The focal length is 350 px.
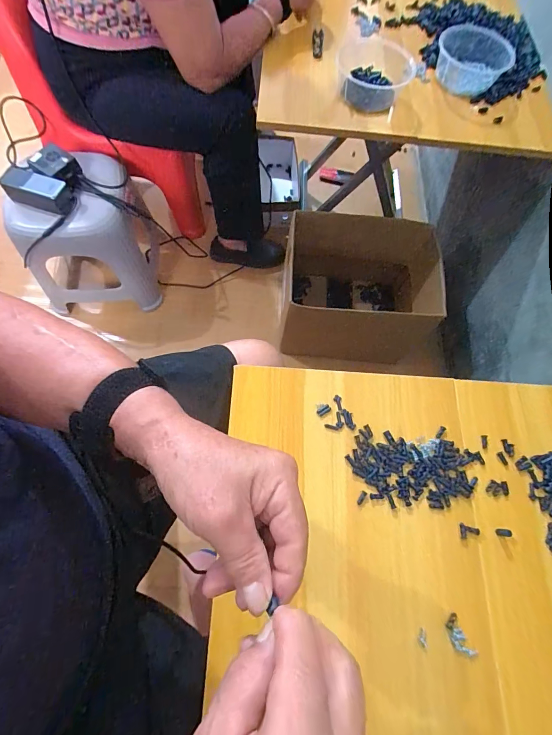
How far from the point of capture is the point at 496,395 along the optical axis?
471 mm

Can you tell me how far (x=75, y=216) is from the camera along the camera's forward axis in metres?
0.816

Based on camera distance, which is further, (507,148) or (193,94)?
(193,94)

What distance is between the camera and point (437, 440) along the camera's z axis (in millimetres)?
443

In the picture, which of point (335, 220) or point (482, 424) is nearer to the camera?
point (482, 424)

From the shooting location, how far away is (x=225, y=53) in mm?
740

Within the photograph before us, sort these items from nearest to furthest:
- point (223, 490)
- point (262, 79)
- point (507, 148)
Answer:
point (223, 490), point (507, 148), point (262, 79)

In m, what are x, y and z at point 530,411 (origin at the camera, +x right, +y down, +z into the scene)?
(0.332, 0.058, 0.461)

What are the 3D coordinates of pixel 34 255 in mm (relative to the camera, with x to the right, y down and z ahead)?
(-562, -260, 821)

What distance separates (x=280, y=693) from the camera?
14.6 centimetres

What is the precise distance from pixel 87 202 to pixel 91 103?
24.0 centimetres

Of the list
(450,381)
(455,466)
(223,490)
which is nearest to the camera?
(223,490)

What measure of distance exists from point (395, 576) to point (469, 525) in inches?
4.19

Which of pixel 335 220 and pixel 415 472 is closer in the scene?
pixel 415 472

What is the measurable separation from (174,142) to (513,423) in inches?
38.98

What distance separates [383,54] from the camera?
68.0 cm

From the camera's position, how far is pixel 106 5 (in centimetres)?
68.7

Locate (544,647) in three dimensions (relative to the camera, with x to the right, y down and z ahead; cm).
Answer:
(28.2, 29.4, 37.0)

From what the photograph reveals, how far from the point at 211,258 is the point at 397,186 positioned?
0.756 meters

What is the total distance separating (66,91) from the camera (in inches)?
32.95

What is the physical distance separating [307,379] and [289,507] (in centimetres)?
26.7

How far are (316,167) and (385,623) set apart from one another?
130.0 centimetres

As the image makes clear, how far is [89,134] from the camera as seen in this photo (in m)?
0.904
